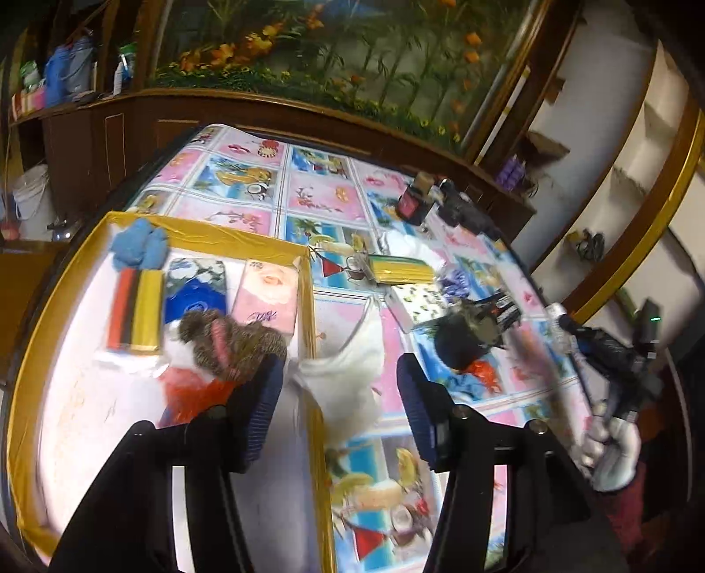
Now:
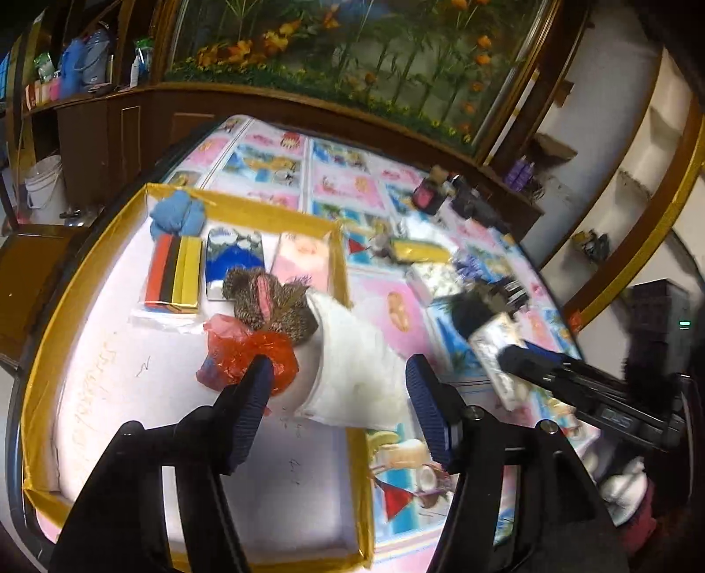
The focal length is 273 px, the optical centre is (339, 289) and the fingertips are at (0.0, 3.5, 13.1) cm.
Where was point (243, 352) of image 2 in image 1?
[199, 403]
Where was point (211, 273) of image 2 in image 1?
[171, 312]
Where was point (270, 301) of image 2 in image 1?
[226, 347]
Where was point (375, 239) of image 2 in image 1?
[352, 259]
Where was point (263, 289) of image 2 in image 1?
[219, 335]
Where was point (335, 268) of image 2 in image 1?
[303, 299]
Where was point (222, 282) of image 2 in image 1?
[179, 325]
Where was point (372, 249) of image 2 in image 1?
[350, 269]
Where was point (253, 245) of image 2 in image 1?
[215, 277]
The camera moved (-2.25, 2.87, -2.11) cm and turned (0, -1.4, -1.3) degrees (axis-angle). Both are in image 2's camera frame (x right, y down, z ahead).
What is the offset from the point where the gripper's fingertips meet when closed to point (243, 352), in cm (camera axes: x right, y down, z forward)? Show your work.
Match in image 1: (199, 403)
Lens distortion: too large to triangulate
Estimated depth ≈ 16.4 cm
Right of the camera ≈ -6.2 cm
Down from the camera ≈ 4.1 cm
From the fingertips = (right, down, depth) - fingertips = (-6.2, 4.1, 16.4) - (0.0, 3.5, 13.1) = (-6.2, 0.6, 3.3) cm
Between the fingers? no
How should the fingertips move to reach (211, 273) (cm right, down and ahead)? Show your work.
Match in image 1: (171, 312)
Lens distortion: too large to triangulate
Estimated depth ≈ 21.0 cm
Right of the camera ≈ -10.7 cm
Down from the camera ≈ -1.3 cm
From the fingertips = (right, down, depth) - fingertips = (-10.7, -1.3, 21.0) - (0.0, 3.5, 13.1) = (-10.7, -4.8, 7.9) cm
Between the fingers? no
